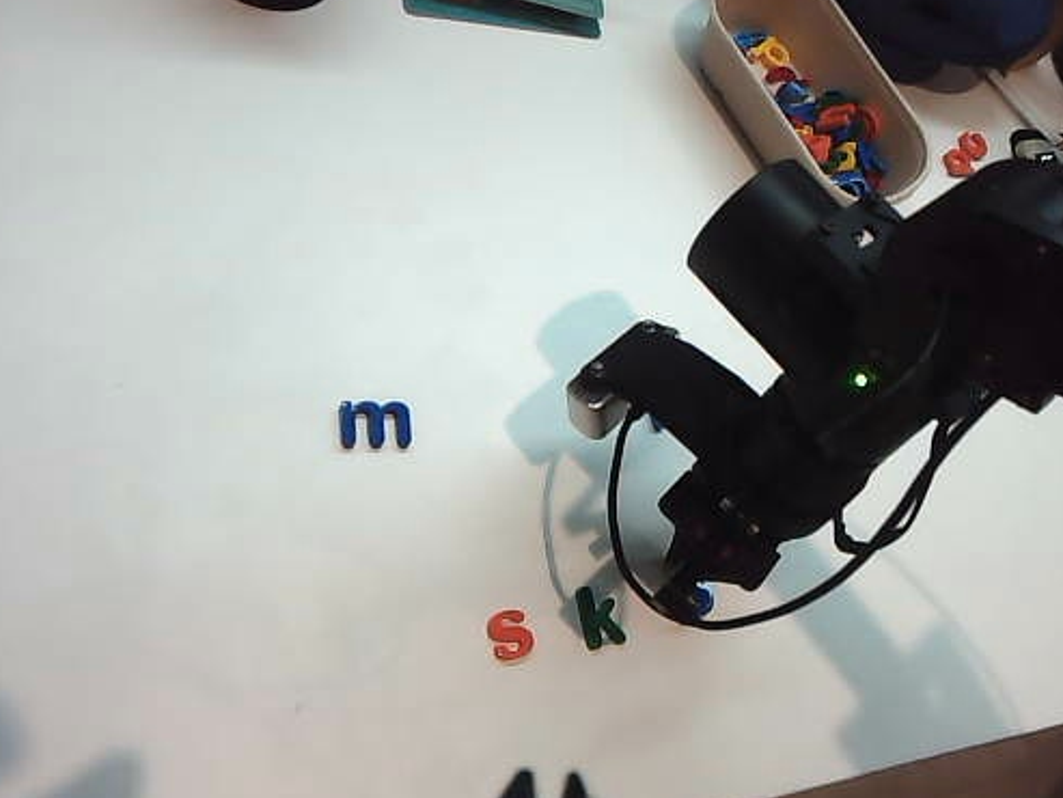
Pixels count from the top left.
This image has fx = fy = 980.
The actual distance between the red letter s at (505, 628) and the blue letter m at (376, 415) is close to 0.123 m.
